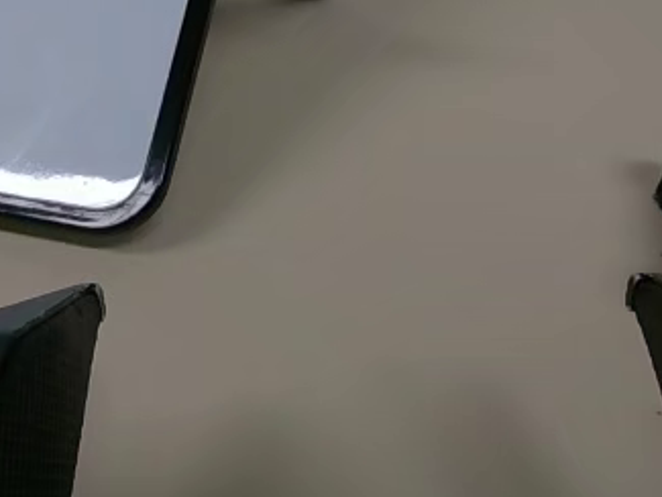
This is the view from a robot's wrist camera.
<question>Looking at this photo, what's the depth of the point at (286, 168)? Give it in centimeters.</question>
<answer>Around 21.4 cm.</answer>
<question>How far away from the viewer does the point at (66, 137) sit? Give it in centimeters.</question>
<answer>Estimated at 17.5 cm.</answer>
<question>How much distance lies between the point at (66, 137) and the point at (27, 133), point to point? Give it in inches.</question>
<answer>About 0.4 in, straight-line.</answer>
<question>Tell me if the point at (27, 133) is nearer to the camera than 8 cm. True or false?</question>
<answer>False</answer>
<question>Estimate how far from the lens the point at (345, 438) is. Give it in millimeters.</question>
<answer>156 mm or so.</answer>
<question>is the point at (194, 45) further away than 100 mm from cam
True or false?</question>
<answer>True</answer>
